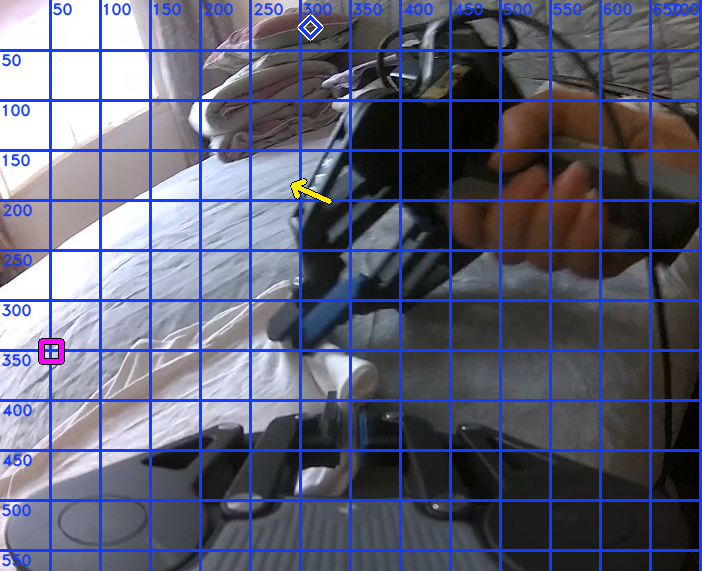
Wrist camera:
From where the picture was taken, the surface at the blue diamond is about 988 millimetres away.
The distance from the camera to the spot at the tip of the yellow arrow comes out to 553 millimetres.
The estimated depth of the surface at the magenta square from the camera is 319 millimetres.
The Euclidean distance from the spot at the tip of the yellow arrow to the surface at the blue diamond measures 872 millimetres.
